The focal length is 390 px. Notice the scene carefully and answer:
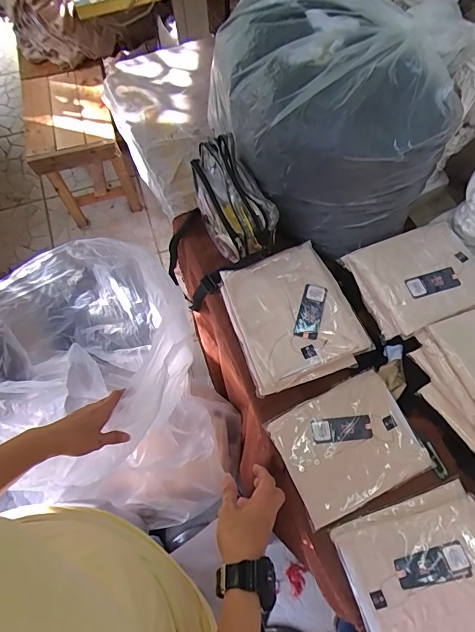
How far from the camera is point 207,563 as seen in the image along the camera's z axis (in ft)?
2.079

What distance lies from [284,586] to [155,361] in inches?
39.46

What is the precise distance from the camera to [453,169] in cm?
115.3

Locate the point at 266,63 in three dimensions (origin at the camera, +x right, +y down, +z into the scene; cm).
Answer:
(5.4, -46.6, 72.3)

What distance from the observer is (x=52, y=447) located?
0.537 metres

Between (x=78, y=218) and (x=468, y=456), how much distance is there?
1.585 meters

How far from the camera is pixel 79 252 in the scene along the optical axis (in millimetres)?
899

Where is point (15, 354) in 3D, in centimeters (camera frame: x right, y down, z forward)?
(-47.6, 8.2, 83.9)

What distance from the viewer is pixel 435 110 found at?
0.665 metres

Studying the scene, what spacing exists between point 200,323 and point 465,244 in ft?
2.225

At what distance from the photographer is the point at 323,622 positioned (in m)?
1.179

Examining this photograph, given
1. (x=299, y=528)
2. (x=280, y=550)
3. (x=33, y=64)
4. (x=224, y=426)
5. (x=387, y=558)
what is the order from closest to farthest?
(x=387, y=558)
(x=299, y=528)
(x=224, y=426)
(x=280, y=550)
(x=33, y=64)

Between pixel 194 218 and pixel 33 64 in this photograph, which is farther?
pixel 33 64

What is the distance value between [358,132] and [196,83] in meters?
0.654

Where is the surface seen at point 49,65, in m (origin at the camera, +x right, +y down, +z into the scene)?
(-0.653, -0.872, 1.361)

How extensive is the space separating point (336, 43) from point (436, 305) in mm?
525

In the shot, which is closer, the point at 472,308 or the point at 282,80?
the point at 282,80

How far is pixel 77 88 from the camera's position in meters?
1.363

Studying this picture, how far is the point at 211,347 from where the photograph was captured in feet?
3.737

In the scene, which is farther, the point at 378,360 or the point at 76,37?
the point at 76,37

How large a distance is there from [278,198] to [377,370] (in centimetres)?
41.8

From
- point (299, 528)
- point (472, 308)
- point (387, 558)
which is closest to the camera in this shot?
point (387, 558)

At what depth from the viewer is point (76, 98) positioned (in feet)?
4.515
